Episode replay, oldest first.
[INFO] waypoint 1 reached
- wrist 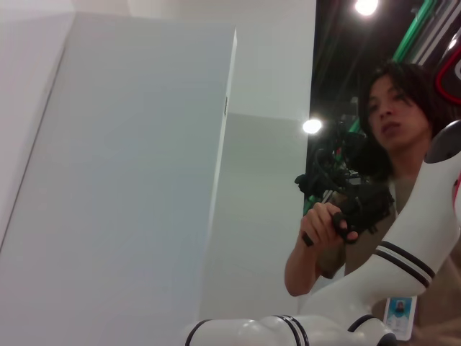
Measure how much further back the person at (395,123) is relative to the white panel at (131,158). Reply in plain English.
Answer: 148 millimetres behind.
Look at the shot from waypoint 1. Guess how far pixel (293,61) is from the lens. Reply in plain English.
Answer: Estimated at 2393 millimetres.
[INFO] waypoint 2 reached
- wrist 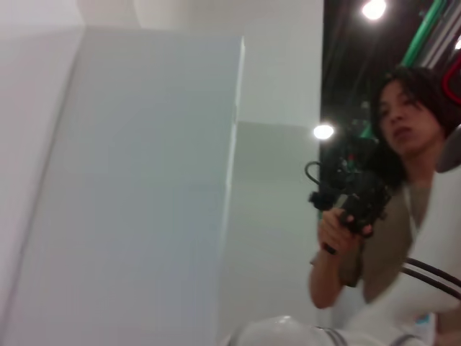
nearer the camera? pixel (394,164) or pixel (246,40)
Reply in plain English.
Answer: Pixel (394,164) is closer.
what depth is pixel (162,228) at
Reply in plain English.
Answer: Approximately 848 millimetres.
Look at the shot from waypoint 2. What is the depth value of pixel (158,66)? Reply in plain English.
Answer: I'd say 1025 millimetres.
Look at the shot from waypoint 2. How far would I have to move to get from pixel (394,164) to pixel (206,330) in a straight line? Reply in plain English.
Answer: Just about 696 millimetres.
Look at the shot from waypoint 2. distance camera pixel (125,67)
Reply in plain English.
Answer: It's roughly 1024 millimetres from the lens.
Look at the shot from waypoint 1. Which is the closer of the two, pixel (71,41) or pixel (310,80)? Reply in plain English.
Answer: Should be pixel (71,41).
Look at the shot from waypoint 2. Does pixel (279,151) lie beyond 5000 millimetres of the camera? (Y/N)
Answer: N.
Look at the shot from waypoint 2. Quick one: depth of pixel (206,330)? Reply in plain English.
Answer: About 767 millimetres from the camera.
